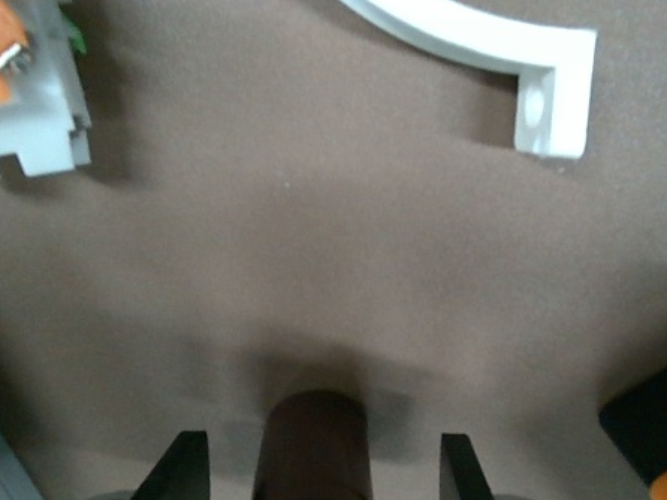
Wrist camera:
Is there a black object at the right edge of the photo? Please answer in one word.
Yes
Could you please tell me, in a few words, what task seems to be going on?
Probably picking or placing small parts
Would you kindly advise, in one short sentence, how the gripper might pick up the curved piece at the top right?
Close the fingers across the narrow width of its curved bar and lift gently.
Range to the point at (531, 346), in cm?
15.3
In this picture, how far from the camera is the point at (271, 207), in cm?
14.3
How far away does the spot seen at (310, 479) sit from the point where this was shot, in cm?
12.0
